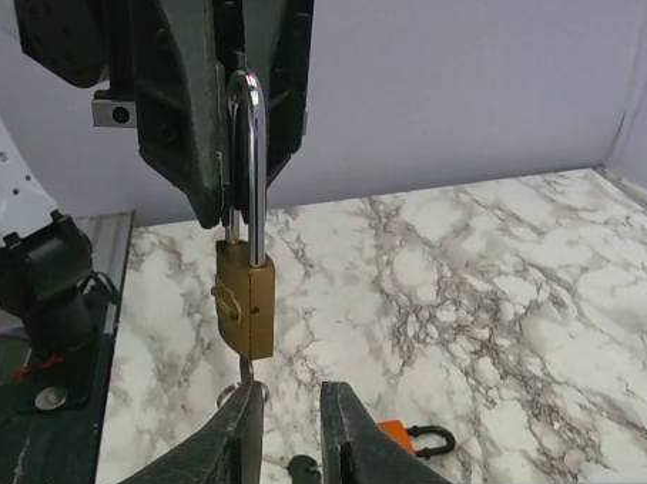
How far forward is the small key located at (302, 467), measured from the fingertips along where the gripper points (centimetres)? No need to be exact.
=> Around 12 centimetres to go.
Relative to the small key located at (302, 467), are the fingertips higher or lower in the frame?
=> In the frame, the fingertips appear higher than the small key located at (302, 467).
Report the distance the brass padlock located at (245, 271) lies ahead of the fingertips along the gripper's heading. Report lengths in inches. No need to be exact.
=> Approximately 1 inch.
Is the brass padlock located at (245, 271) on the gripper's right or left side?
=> It's left for the brass padlock located at (245, 271).
